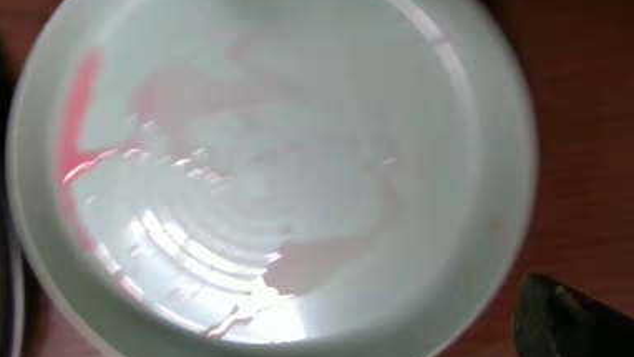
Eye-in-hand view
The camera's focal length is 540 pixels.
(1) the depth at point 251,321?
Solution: I'd say 23.5cm.
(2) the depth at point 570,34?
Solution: I'd say 21.5cm.
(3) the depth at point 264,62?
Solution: I'd say 20.5cm.
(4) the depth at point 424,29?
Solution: I'd say 20.0cm.
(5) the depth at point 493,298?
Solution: I'd say 24.3cm.
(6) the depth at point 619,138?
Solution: I'd say 22.7cm.
